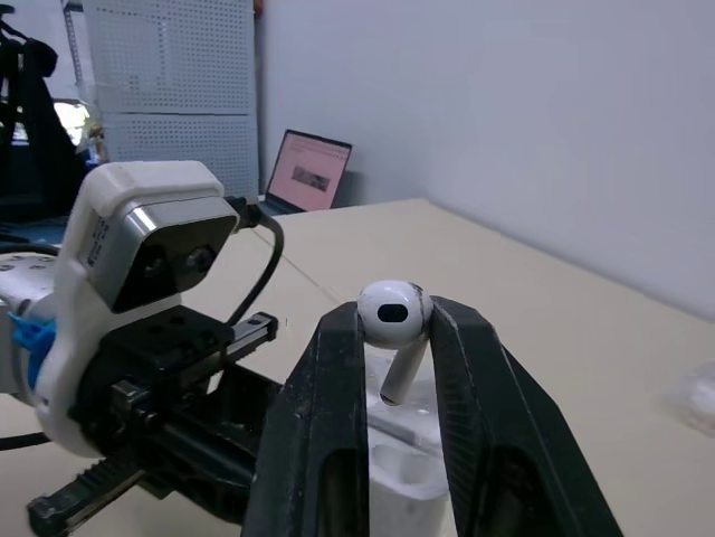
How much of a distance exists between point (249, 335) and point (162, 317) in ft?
0.12

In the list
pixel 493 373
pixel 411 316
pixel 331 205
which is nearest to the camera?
pixel 493 373

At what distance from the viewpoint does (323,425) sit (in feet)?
0.20

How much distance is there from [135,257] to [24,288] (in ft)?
0.30

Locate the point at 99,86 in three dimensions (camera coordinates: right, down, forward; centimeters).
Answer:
(-71.5, -50.5, 119.5)

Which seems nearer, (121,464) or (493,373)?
(493,373)

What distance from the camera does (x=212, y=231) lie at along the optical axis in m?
0.15

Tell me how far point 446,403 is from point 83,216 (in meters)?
0.12

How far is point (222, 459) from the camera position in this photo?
0.420 ft

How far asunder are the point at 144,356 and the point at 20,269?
99mm

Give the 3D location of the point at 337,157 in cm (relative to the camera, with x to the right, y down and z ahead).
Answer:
(-4.7, -25.8, 100.3)

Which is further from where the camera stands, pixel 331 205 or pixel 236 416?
pixel 331 205

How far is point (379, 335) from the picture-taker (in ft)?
0.31

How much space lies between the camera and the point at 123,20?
1157mm

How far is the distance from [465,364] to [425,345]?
1.21 inches

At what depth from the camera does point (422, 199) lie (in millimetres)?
905

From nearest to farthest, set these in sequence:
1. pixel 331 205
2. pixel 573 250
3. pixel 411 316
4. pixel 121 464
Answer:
pixel 411 316 < pixel 121 464 < pixel 573 250 < pixel 331 205

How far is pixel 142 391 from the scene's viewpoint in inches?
5.40

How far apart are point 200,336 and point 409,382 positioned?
84 millimetres

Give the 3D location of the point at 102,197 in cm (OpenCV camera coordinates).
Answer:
(-7.2, -2.0, 12.2)

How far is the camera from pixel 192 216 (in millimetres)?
137

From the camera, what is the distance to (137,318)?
0.16m

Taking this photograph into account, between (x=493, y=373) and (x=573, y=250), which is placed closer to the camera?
(x=493, y=373)
